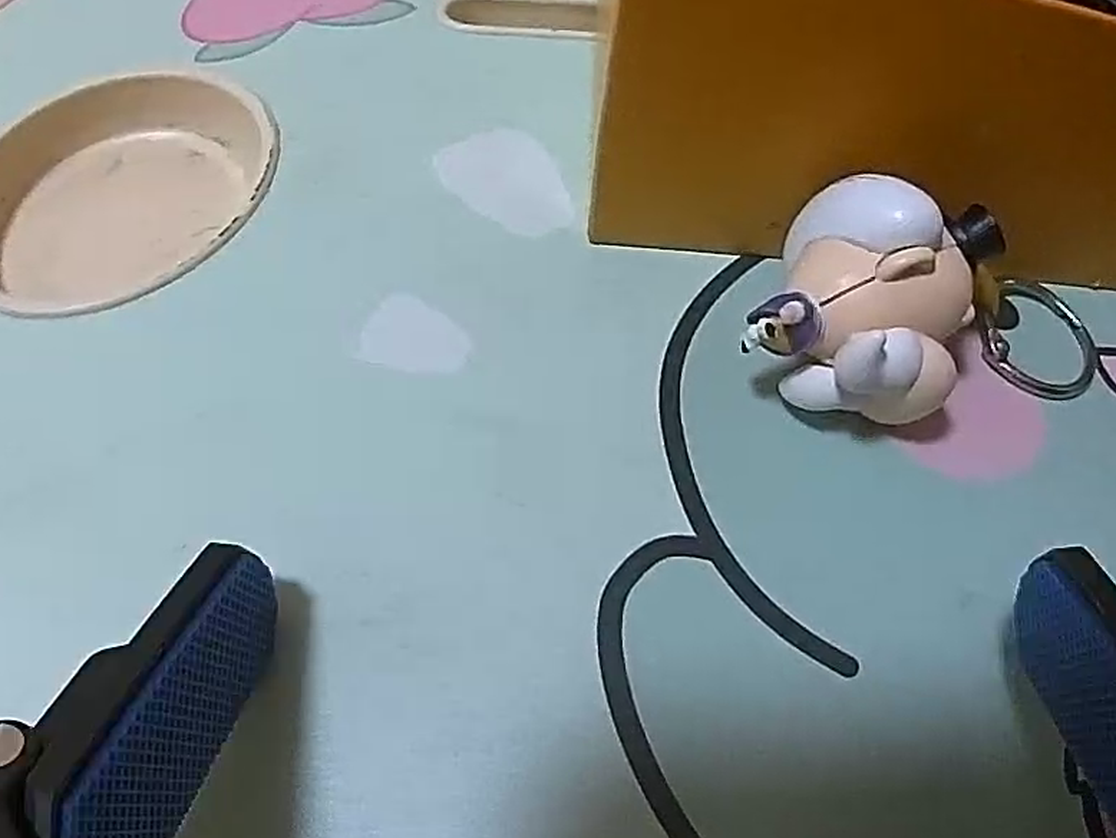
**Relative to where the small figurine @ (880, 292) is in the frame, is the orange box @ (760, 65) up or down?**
Up

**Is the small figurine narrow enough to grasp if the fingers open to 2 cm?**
No

